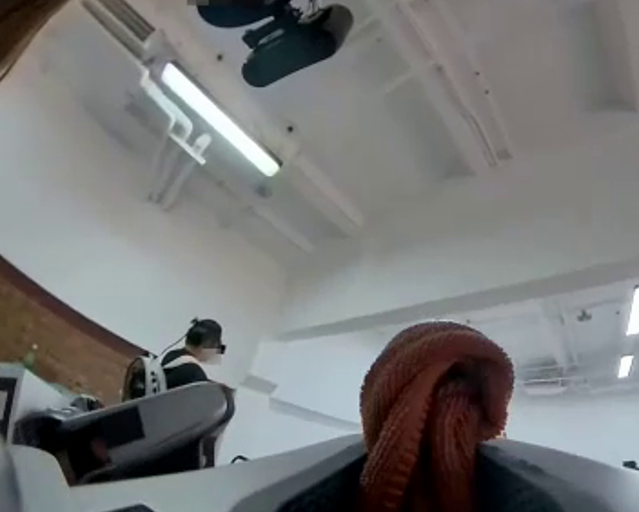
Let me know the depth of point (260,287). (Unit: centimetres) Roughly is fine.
~399 centimetres.
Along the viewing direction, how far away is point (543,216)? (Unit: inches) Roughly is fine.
~56 inches.
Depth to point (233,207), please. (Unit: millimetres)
~3802 millimetres.
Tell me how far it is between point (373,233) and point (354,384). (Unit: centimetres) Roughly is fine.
~272 centimetres.
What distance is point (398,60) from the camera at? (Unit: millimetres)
~1939 millimetres.
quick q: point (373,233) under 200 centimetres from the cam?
No.
